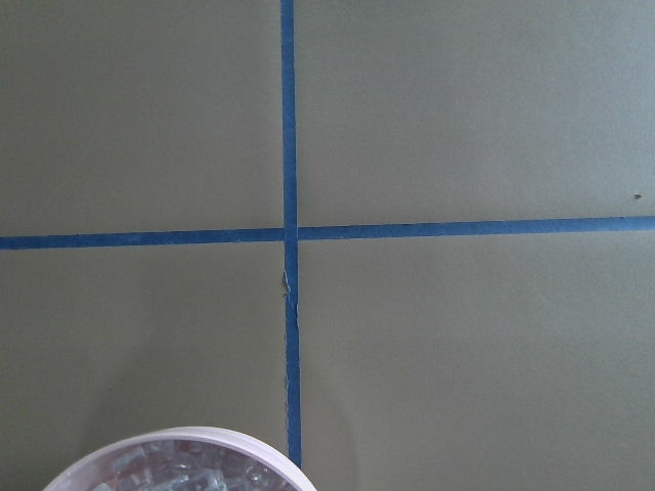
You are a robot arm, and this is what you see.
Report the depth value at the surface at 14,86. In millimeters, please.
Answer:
It's about 377 mm away.
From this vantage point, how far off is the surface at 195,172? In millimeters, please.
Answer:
367 mm from the camera.
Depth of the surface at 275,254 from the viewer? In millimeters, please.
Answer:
I'd say 361 mm.
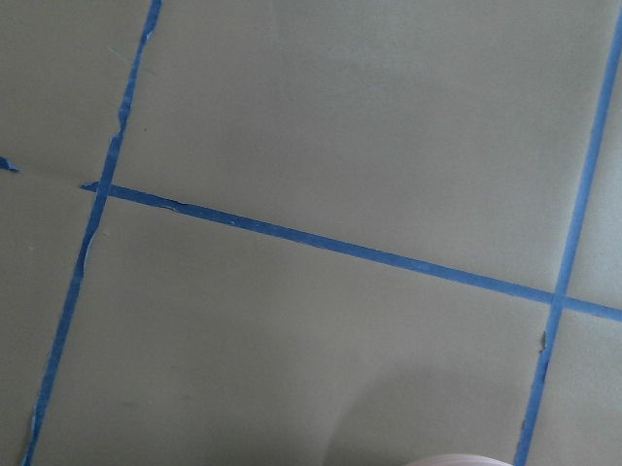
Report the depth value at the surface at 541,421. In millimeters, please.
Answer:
It's about 385 mm away.
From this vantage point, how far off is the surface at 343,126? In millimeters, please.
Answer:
390 mm from the camera.
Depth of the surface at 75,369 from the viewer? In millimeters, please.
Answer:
I'd say 378 mm.
